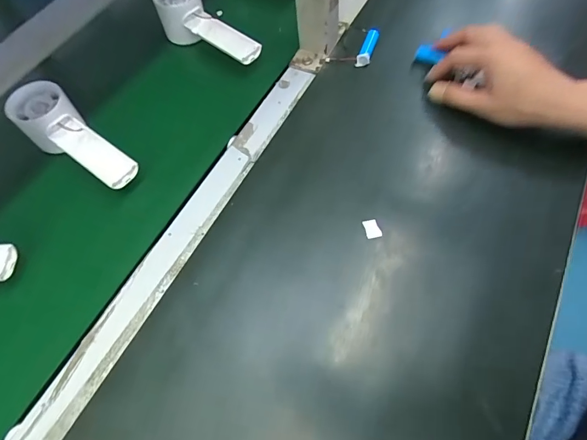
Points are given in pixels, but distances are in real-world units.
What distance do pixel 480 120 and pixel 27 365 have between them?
1.978 feet

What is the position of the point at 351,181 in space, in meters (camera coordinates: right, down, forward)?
(0.078, -0.051, 0.515)

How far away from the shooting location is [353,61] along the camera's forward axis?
1.514 ft

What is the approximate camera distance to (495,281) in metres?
0.560

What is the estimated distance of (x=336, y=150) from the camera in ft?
1.555

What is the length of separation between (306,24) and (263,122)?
12.2 centimetres

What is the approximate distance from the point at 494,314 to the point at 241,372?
37.8 centimetres

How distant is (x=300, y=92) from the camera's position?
455 mm

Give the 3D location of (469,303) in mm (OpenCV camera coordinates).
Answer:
(263, 125, 575)

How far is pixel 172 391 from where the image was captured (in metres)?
0.495

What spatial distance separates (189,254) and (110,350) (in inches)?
4.08

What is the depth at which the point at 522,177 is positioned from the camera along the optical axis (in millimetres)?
487

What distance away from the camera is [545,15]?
0.714 m

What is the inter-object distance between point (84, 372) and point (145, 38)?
0.562 meters

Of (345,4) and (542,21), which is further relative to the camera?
(542,21)

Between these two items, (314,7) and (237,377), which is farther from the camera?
(237,377)

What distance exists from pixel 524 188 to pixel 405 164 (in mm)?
156

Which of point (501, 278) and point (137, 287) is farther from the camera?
point (501, 278)

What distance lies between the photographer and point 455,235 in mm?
546

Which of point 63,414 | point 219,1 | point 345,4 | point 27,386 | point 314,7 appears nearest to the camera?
point 63,414

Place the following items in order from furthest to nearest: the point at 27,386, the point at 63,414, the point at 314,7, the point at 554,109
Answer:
the point at 27,386
the point at 314,7
the point at 554,109
the point at 63,414

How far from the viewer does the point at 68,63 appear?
685 millimetres

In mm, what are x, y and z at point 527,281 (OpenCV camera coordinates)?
(331, 88, 546)
